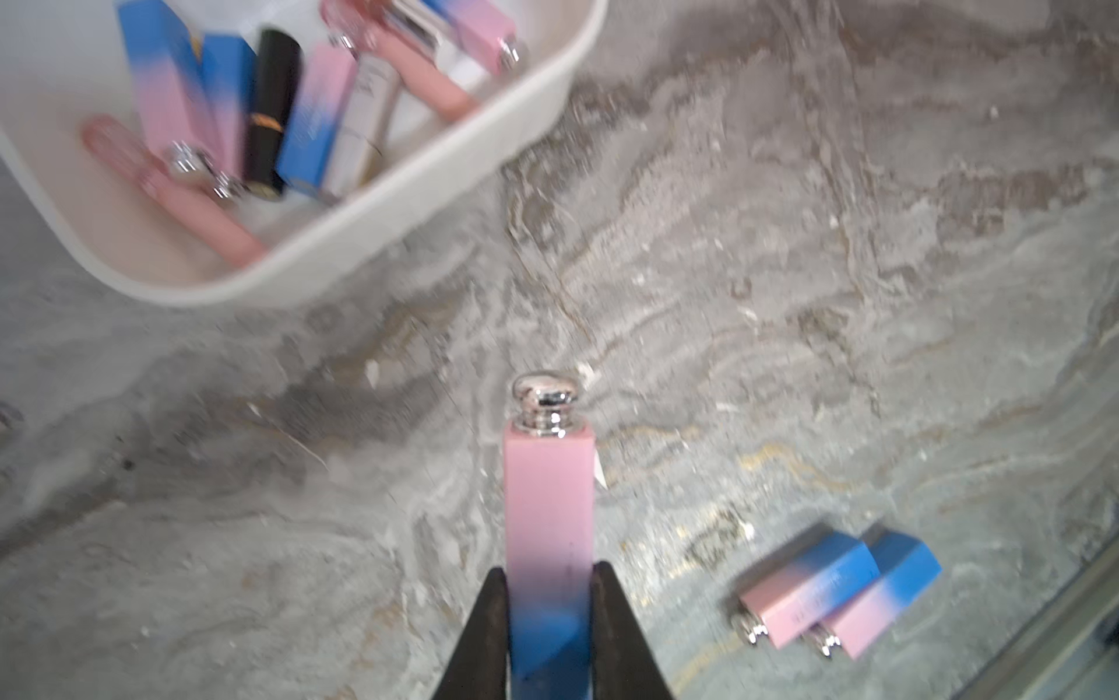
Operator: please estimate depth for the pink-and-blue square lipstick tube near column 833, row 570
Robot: It's roughly 20.2 centimetres from the lens.
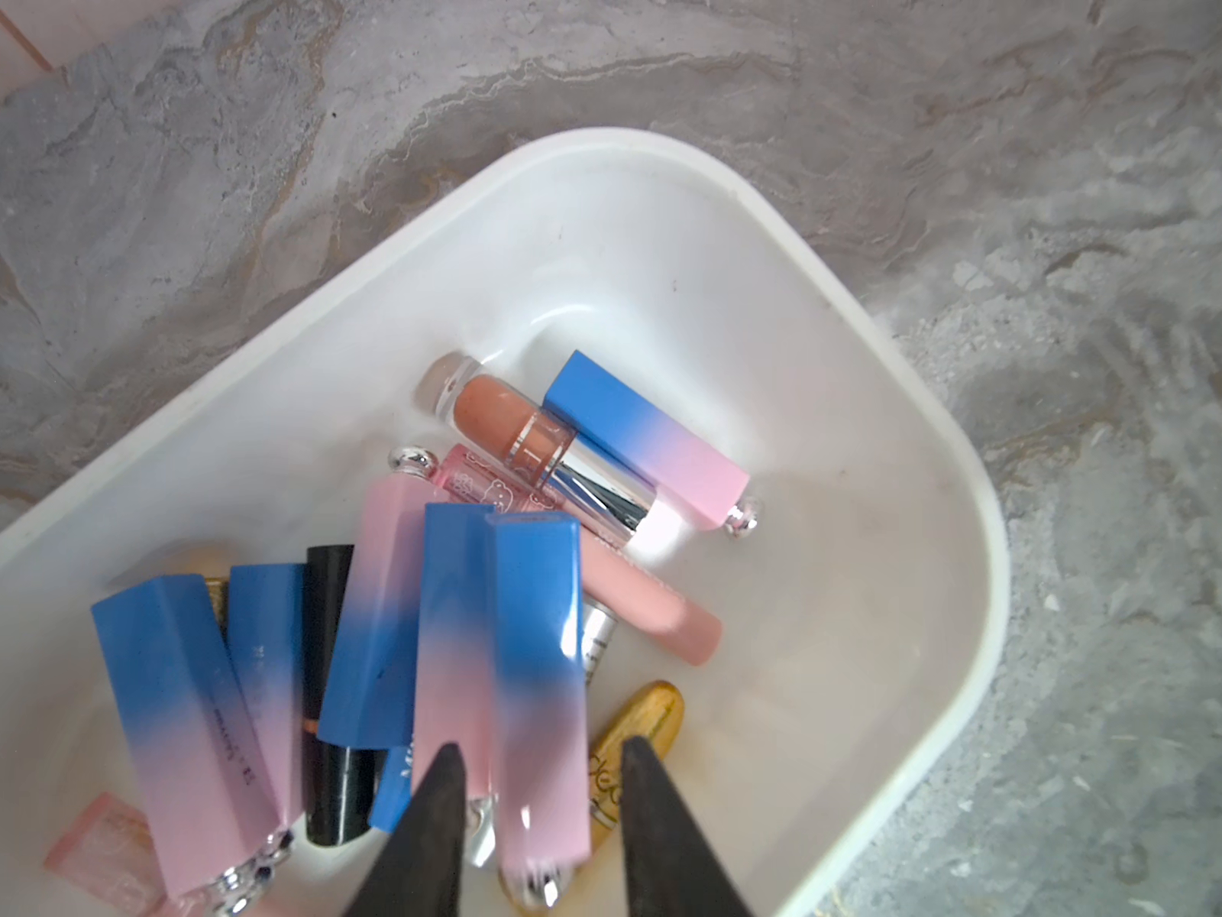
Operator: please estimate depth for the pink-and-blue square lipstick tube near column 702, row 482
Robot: It's roughly 16.6 centimetres from the lens.
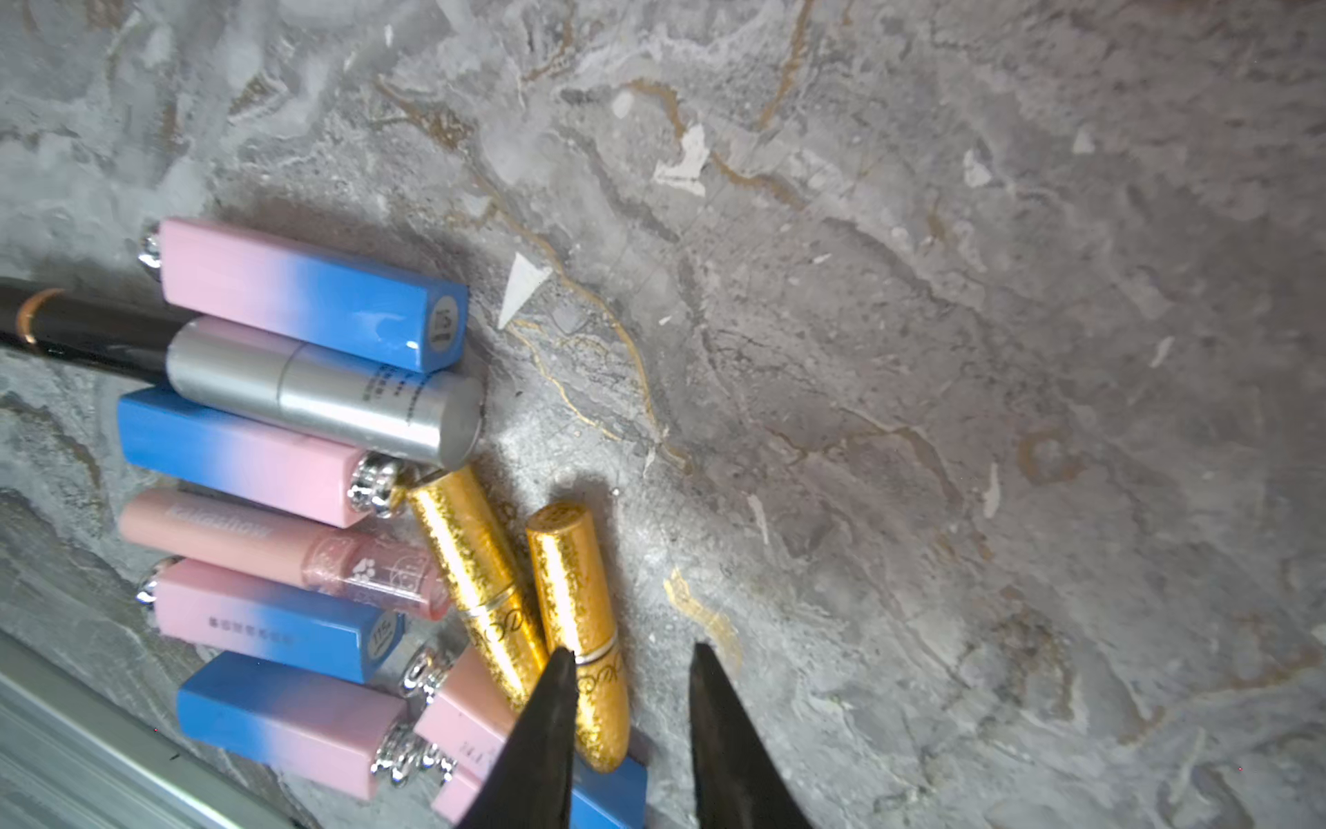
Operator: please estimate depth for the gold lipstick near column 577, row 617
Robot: It's roughly 11.8 centimetres from the lens.
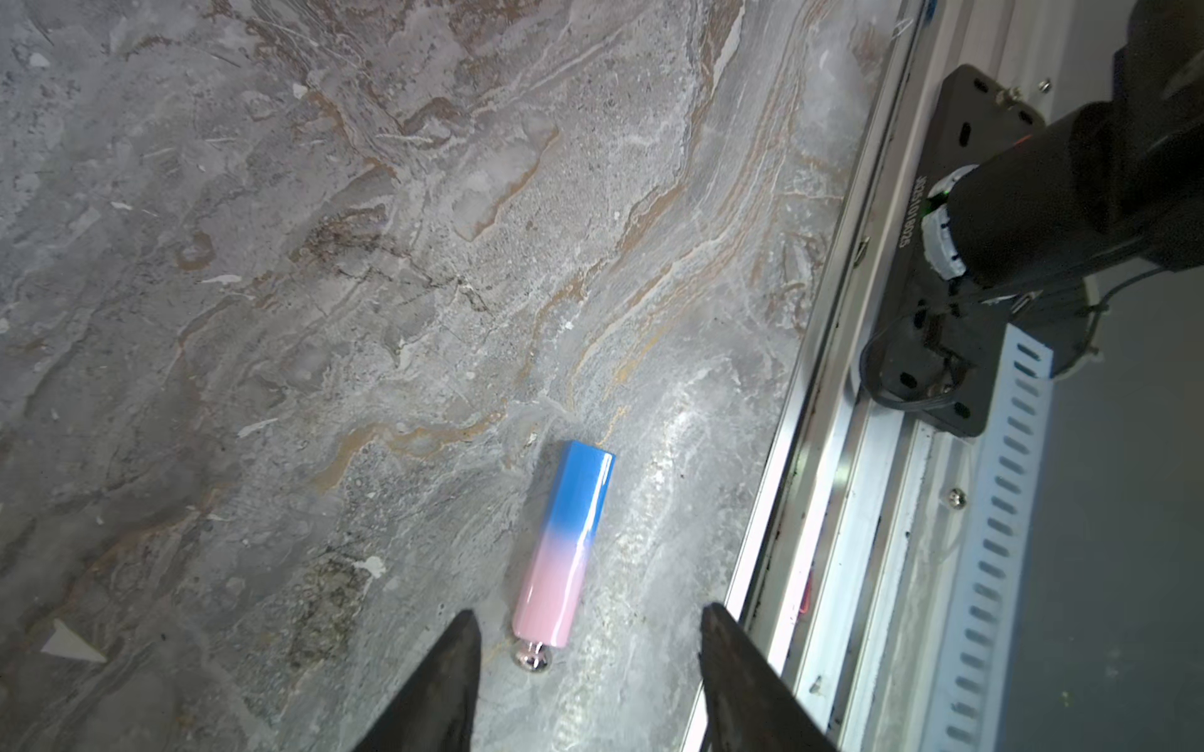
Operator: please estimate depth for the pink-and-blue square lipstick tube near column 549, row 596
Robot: It's roughly 15.1 centimetres from the lens.
